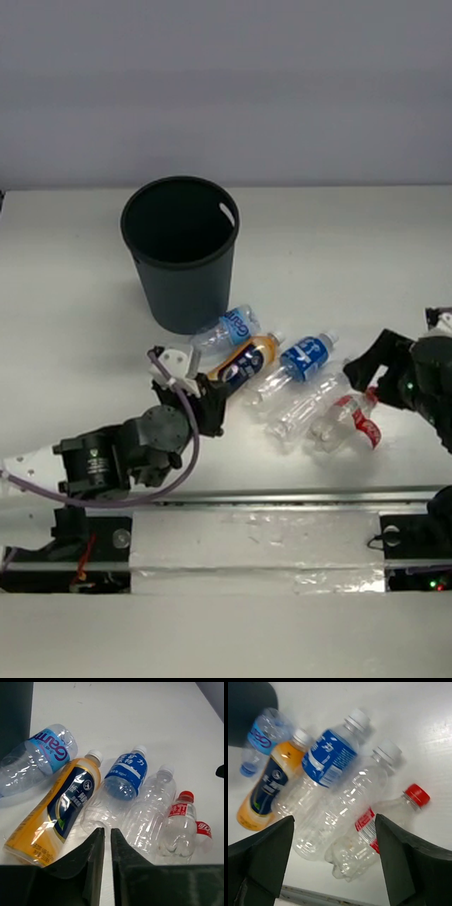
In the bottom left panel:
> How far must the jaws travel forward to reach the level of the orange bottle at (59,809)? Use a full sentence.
The forward distance from the fingertips along the gripper's pointing direction to the orange bottle at (59,809) is 0.089 metres.
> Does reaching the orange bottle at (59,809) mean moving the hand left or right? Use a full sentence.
With respect to the fingers, the orange bottle at (59,809) is located on the left.
